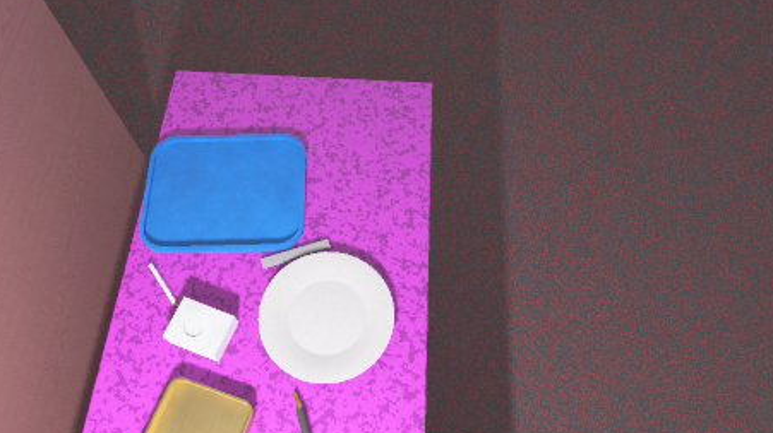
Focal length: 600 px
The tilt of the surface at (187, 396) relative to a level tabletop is 1°.
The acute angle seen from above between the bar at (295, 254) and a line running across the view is 19°.
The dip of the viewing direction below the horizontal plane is 64°.
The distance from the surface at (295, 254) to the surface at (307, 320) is 12.6 centimetres.
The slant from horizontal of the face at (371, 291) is 16°.
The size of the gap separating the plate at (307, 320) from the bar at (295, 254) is 1.2 centimetres.
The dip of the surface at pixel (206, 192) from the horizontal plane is 0°.
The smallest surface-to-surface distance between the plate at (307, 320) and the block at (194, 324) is 3.7 centimetres.
